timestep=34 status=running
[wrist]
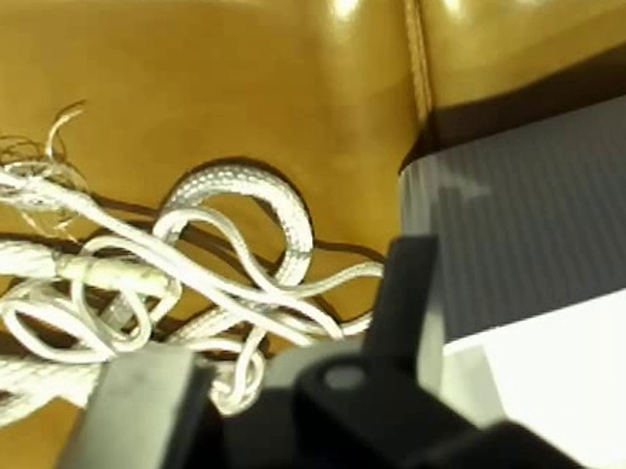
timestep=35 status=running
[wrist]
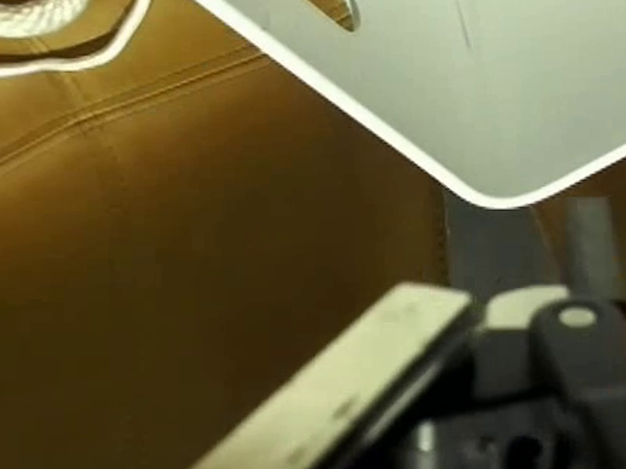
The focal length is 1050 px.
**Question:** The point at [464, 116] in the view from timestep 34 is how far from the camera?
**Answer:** 547 mm

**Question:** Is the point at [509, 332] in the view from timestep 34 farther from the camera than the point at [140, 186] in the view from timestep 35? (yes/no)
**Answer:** no

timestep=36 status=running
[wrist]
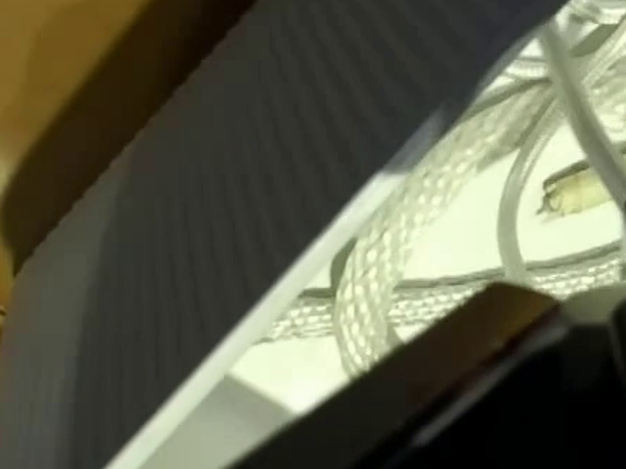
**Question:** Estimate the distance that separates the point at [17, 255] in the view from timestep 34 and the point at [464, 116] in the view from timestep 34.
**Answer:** 250 mm

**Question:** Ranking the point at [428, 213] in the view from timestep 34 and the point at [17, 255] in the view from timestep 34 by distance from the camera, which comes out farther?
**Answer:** the point at [17, 255] in the view from timestep 34

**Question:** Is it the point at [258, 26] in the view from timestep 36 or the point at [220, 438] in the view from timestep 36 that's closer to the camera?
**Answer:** the point at [258, 26] in the view from timestep 36

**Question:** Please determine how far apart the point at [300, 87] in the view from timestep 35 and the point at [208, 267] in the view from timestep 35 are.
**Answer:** 103 mm

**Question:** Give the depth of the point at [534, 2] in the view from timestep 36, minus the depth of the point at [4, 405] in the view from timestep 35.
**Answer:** -421 mm

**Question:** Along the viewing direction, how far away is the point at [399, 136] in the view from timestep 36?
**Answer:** 195 mm

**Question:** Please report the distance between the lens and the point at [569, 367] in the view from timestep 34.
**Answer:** 623 mm

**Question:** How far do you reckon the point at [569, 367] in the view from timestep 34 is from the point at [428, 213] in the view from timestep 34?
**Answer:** 177 mm

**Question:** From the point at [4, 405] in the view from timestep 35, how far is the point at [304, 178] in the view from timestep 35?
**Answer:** 204 mm

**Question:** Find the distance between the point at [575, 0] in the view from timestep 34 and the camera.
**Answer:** 512 mm

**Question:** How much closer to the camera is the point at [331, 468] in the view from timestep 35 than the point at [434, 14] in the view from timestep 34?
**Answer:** 414 mm

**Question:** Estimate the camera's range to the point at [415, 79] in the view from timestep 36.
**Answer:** 205 mm

